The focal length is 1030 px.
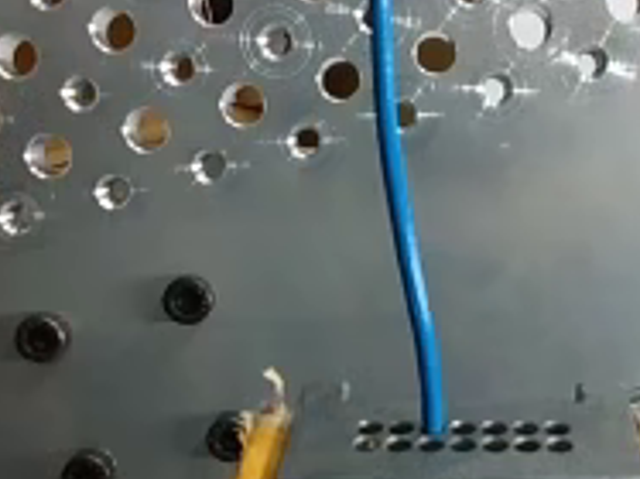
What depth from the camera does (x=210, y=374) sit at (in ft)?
0.717

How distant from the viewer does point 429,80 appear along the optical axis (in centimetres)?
20.9

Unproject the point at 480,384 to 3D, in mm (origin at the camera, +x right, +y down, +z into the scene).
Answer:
(34, 31, 215)

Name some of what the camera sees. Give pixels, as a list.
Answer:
- blue cable (395, 131)
- dark connector (460, 456)

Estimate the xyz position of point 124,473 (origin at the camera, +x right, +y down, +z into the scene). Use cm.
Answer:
(-4.1, 5.0, 22.2)

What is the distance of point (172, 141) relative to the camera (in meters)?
0.214

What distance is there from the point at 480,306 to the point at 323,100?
5.3 centimetres

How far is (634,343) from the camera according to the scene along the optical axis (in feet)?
0.694

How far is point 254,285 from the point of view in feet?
0.709

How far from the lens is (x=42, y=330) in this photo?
21.8cm

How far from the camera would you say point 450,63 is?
8.22 inches

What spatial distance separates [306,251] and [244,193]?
1.7cm

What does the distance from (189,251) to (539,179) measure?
0.073 m

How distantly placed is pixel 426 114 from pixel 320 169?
0.080ft

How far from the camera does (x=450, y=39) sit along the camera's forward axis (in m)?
0.208
